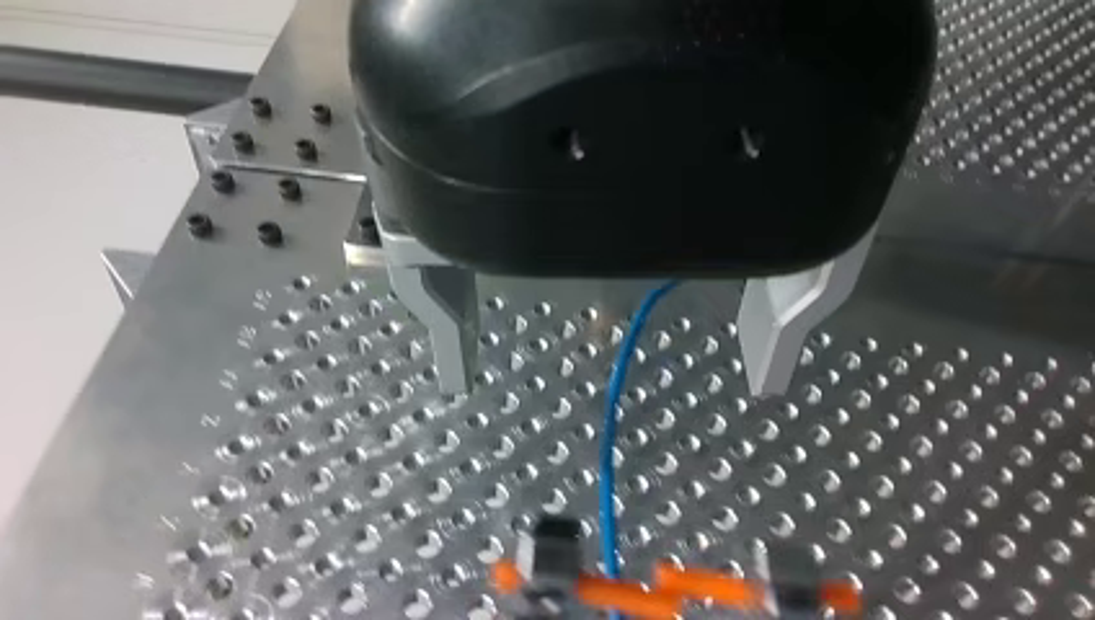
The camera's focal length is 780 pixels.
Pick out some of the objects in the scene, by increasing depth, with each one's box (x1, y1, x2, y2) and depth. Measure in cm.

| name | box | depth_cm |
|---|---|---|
| black screw | [186, 212, 214, 238] | 33.3 |
| black screw | [256, 222, 284, 248] | 33.5 |
| metal bracket | [101, 248, 155, 305] | 34.0 |
| black screw | [359, 214, 380, 245] | 34.2 |
| black screw | [209, 170, 235, 194] | 35.3 |
| metal bracket | [183, 98, 240, 173] | 41.6 |

